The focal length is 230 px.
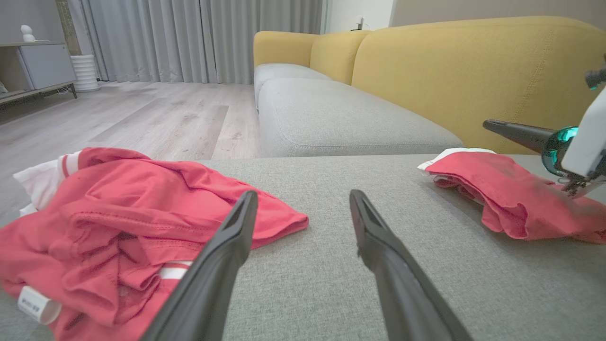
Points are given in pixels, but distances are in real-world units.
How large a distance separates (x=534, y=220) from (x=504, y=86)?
597 millimetres

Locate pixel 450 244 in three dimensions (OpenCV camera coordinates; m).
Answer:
(0.139, 0.060, 0.214)

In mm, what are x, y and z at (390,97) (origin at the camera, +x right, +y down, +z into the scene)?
(416, -396, 1086)

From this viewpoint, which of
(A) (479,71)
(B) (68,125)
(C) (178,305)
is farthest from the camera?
(B) (68,125)

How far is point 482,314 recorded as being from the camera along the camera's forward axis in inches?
6.28

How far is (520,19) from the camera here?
0.584 m

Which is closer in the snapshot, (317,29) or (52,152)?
(52,152)

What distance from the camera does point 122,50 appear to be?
2814 mm

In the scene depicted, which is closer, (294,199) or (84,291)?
(84,291)

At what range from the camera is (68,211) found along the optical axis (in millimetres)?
136

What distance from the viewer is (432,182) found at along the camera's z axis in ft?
1.035

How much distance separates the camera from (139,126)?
1.536 m

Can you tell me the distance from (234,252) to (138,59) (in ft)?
12.677

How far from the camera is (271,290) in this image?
0.168 metres

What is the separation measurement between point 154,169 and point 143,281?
11.6 cm

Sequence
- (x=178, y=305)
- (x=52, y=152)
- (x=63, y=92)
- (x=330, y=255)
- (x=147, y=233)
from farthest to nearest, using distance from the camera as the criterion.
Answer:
1. (x=63, y=92)
2. (x=52, y=152)
3. (x=330, y=255)
4. (x=147, y=233)
5. (x=178, y=305)

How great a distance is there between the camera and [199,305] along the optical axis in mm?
63

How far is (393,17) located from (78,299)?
6.552 feet

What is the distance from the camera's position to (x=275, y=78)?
1.375m

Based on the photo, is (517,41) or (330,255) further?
(517,41)

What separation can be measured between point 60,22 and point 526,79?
351.4 centimetres

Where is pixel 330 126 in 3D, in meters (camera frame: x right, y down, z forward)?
(0.072, -0.143, 0.609)

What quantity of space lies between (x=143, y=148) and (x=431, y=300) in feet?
4.884
